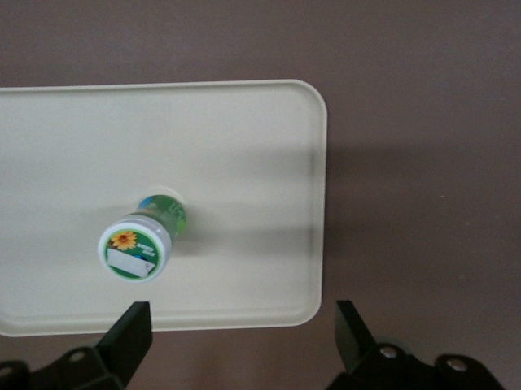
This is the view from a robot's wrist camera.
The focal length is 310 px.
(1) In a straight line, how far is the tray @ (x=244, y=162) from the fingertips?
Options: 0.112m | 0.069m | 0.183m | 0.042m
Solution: 0.183m
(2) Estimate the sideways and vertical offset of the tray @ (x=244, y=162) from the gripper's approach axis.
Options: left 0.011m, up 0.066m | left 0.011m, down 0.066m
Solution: left 0.011m, up 0.066m
